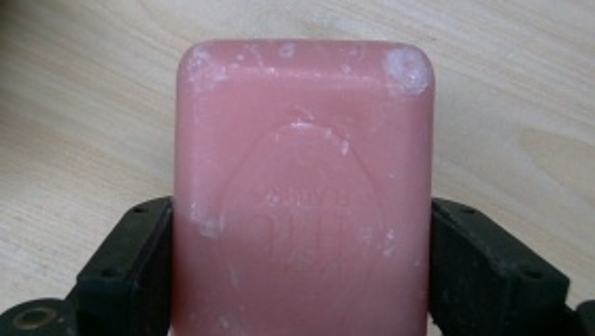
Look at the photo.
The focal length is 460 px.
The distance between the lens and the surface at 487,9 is 6.8 inches.
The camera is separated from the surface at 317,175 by 3.2 inches.
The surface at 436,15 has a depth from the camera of 6.7 inches.
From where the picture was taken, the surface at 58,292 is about 6.3 inches away.
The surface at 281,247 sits 3.2 inches from the camera.
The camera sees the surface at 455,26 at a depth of 6.8 inches.
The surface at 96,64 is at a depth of 6.5 inches.
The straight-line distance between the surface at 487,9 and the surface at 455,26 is 0.5 inches.
